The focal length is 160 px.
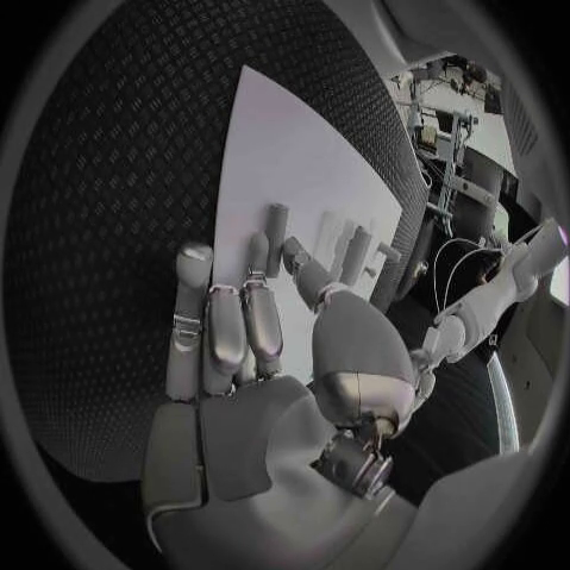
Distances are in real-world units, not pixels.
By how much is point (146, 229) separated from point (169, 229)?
0.61 inches

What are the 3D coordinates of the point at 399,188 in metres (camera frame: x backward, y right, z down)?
(-0.258, 0.238, -0.159)

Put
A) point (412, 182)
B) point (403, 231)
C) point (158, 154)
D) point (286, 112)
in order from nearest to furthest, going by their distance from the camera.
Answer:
1. point (158, 154)
2. point (286, 112)
3. point (412, 182)
4. point (403, 231)

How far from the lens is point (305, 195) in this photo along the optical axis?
13.7cm

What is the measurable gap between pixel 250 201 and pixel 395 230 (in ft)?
1.182

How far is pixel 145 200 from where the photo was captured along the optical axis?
7.0cm

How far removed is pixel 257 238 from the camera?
120mm

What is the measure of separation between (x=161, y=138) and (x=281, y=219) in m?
0.095

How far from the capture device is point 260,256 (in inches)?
4.74

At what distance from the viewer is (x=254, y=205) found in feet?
0.373

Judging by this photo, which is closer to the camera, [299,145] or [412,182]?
[299,145]

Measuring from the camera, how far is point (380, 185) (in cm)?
20.5

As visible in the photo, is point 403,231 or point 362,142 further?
point 403,231

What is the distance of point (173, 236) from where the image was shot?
8.9cm

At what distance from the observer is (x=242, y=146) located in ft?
0.294

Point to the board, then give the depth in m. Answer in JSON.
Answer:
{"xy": [286, 143], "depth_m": 0.106}

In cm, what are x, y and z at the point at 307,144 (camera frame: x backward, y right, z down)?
(-11.6, 2.0, -9.7)

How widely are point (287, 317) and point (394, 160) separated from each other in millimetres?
281
